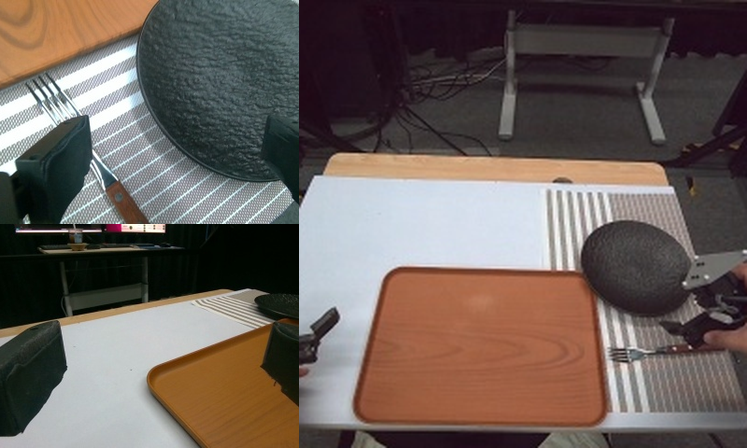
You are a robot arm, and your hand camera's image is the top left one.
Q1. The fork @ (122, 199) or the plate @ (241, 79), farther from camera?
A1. plate

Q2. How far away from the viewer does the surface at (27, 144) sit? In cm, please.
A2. 16.8

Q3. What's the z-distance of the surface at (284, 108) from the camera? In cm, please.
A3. 19.5

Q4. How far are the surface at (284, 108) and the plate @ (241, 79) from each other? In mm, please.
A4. 51

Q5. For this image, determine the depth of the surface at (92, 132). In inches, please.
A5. 7.0

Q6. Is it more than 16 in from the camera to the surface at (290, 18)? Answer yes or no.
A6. no

